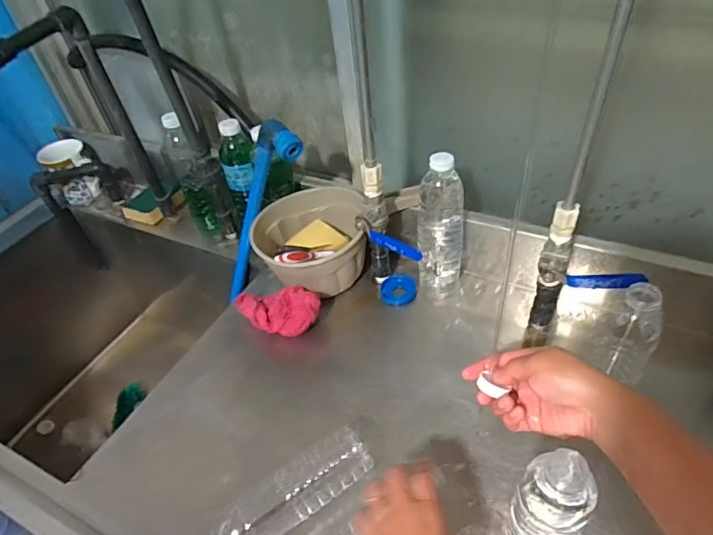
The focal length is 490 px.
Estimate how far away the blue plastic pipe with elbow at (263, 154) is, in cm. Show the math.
Endpoints: (284, 126), (231, 302)
True size ≈ 28.5 cm
Apparent size = √((284 − 231)² + (302 − 126)²) = 184 px
Distance from the camera = focal length × true size ÷ apparent size = 490 × 28.5 ÷ 184 = 75.9 cm
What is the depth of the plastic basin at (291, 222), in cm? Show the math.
Endpoints: (250, 241), (366, 241)
True size ≈ 18.3 cm
Apparent size = 366 − 250 = 116 px
Distance from the camera = focal length × true size ÷ apparent size = 490 × 18.3 ÷ 116 = 77.3 cm
